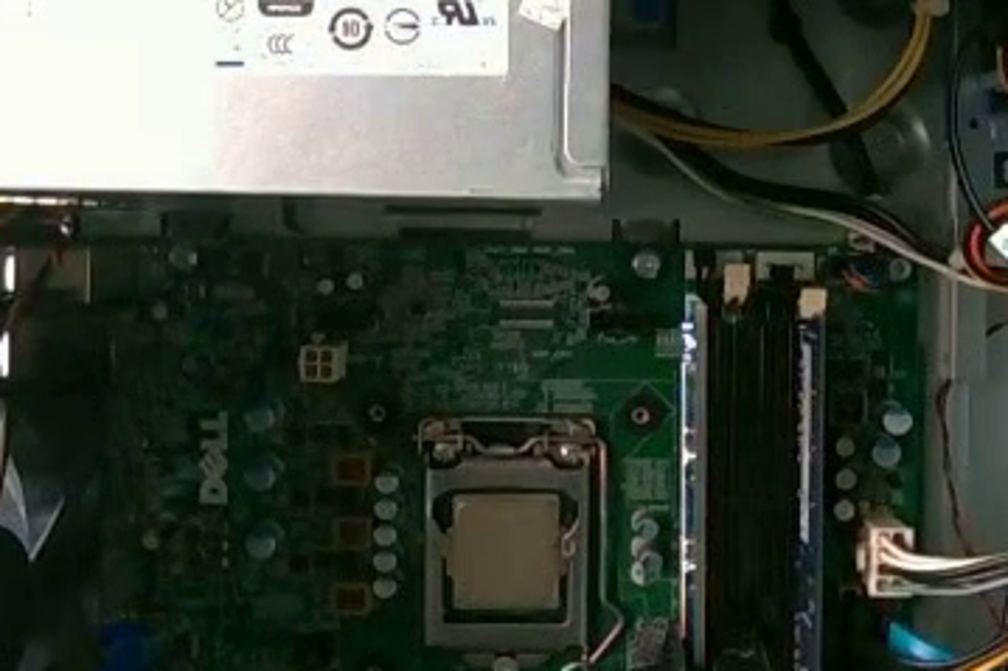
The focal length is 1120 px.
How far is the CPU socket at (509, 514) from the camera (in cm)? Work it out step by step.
Real size ~ 6.6 cm
Edge pixels: (509, 419), (509, 655)
Apparent size = 655 - 419 = 236 px
Depth = focal length * real size / apparent size = 1120 * 6.6 / 236 = 31.3 cm
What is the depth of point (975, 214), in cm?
30.4
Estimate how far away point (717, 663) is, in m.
0.134
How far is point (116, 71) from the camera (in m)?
0.175
